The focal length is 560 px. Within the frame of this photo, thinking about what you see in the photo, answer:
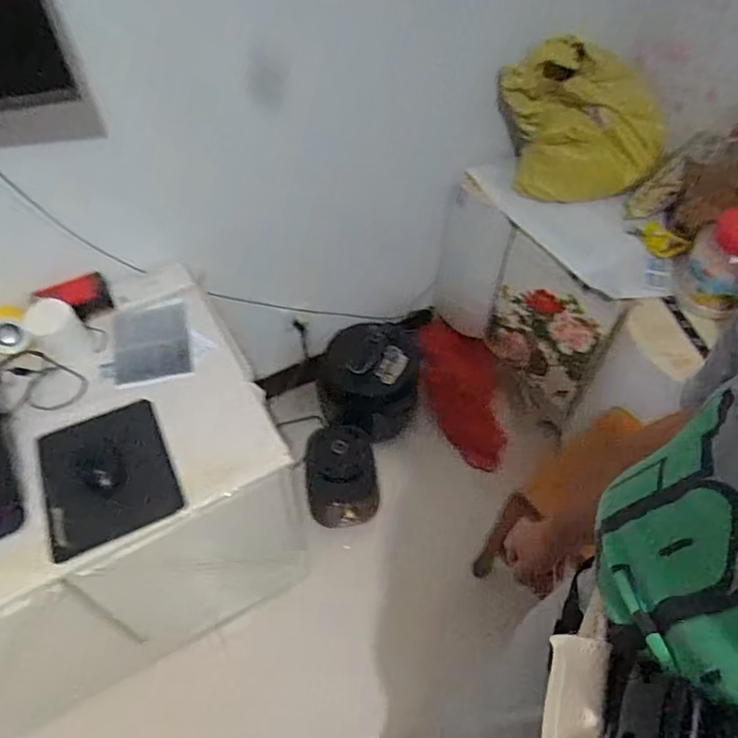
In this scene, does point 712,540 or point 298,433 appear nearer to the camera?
point 712,540

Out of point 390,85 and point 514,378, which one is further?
point 514,378

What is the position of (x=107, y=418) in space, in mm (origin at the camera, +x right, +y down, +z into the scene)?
(-464, 87, 995)

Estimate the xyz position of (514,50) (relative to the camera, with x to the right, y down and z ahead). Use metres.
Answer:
(0.296, -0.648, 1.139)

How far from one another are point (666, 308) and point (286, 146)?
88.6 cm

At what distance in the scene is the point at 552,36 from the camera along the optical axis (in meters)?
1.159

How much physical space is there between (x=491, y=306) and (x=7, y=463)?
1.187 metres

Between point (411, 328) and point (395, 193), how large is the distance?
0.386m

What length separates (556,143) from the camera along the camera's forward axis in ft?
4.167

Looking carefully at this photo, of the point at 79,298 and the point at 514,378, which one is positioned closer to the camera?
the point at 79,298

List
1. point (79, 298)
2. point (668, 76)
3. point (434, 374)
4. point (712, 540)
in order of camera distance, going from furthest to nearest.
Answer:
1. point (434, 374)
2. point (668, 76)
3. point (79, 298)
4. point (712, 540)

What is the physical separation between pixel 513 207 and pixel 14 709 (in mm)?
1538

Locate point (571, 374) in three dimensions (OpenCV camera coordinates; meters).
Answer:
(0.514, 0.013, 1.421)

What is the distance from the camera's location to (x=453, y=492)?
5.384ft

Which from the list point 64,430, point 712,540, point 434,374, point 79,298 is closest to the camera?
point 712,540

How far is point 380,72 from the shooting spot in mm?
1065

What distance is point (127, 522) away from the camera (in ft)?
2.916

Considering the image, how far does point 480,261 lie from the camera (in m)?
1.561

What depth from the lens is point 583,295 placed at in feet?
4.143

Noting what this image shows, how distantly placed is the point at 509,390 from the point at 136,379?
3.447ft

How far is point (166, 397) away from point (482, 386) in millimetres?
944

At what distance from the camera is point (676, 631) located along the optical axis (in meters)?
0.246

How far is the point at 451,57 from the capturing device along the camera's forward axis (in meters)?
1.077
